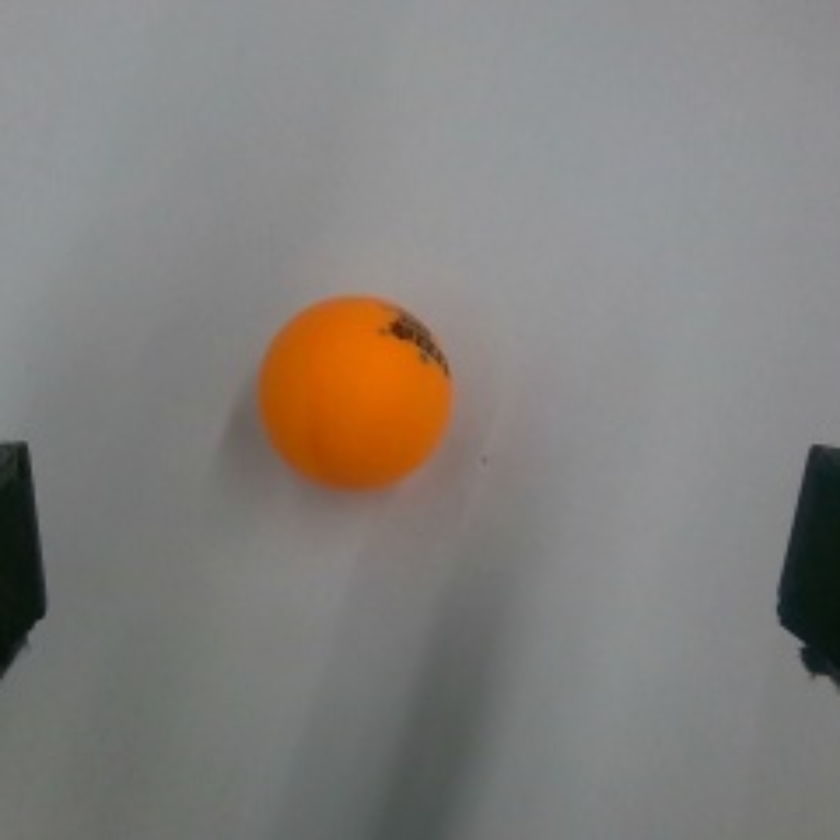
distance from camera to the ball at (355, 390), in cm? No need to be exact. around 15 cm
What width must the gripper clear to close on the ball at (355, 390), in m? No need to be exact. around 0.04 m
